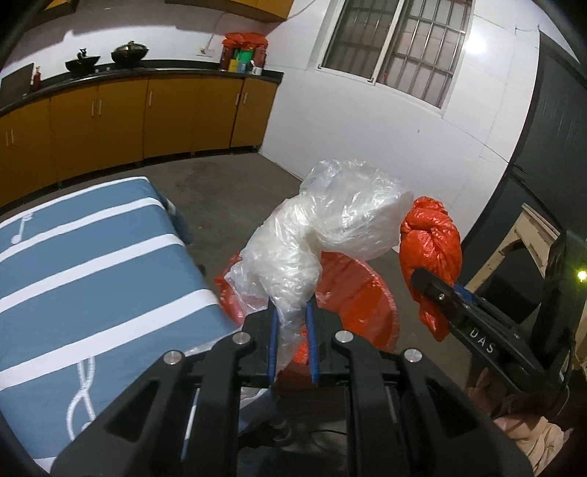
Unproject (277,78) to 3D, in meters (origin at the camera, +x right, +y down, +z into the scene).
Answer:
(-0.145, -1.506, 1.699)

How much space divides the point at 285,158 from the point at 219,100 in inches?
31.35

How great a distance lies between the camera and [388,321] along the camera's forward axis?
1.134ft

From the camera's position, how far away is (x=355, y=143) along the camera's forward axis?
4.768 ft

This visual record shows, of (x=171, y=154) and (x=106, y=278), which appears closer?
(x=106, y=278)

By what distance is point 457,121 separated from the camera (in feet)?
2.999

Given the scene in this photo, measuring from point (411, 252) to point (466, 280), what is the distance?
1.540 m

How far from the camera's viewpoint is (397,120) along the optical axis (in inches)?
46.59

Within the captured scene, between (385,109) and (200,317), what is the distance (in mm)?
1536

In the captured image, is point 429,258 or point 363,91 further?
point 363,91

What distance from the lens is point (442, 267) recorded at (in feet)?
0.531

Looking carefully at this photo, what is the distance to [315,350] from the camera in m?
0.072

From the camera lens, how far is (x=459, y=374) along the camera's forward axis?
767mm

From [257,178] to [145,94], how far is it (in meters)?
1.120

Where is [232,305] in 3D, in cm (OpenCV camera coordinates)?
(-7.9, 8.2, 27.5)

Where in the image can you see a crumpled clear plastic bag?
(330, 224)

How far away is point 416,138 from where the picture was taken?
1.138 m

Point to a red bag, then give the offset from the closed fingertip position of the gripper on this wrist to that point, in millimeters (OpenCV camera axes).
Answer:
[363, 304], offset (139, 92, 292)

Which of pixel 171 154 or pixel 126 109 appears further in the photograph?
pixel 171 154
